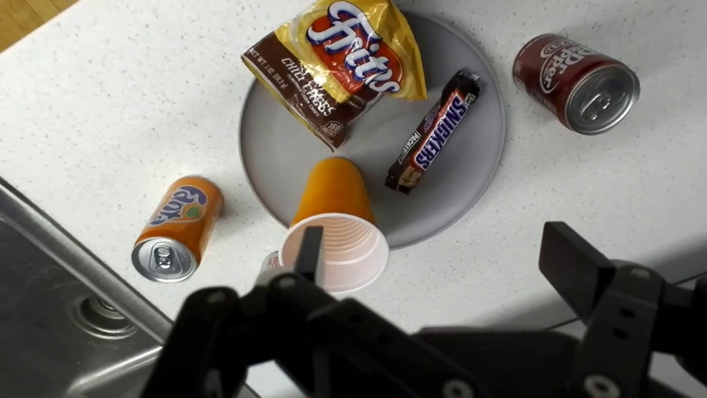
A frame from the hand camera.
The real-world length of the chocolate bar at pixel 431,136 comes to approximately 137 mm.
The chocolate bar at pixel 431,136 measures 32 mm across.
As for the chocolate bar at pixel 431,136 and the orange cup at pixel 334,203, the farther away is the chocolate bar.
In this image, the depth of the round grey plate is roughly 412 mm.
